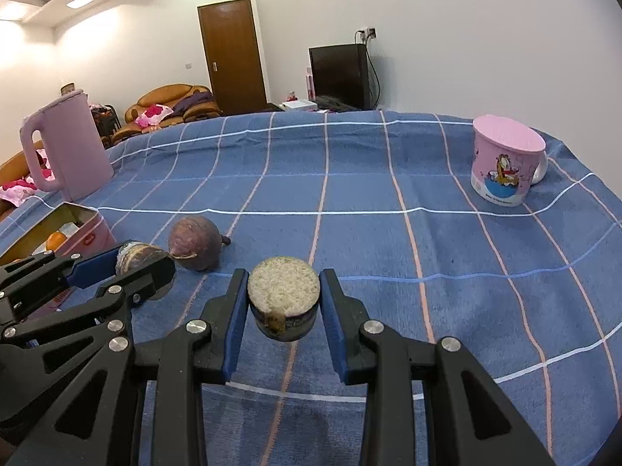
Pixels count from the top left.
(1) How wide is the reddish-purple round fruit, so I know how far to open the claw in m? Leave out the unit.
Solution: 0.048
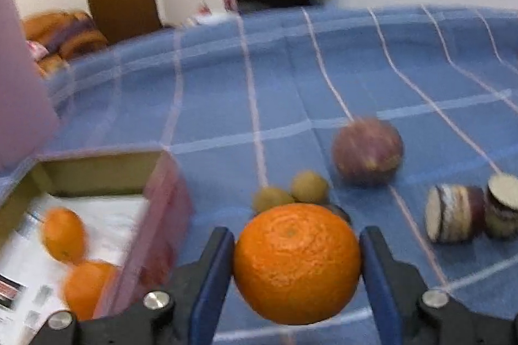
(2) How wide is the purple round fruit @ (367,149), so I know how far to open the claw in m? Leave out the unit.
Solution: 0.048
